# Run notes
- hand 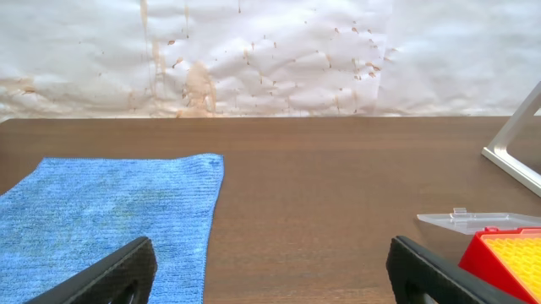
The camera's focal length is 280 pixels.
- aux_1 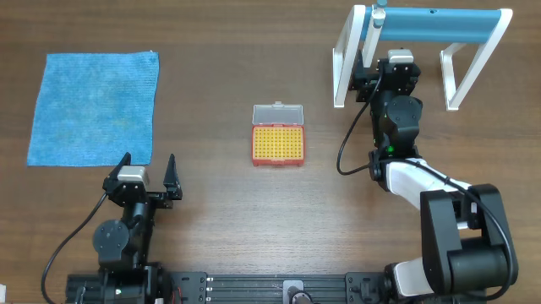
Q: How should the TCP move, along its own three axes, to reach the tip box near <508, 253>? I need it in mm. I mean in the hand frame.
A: Right: 201 mm, down: 106 mm and forward: 112 mm.
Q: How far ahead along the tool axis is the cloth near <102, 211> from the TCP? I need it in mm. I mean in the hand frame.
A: 189 mm.
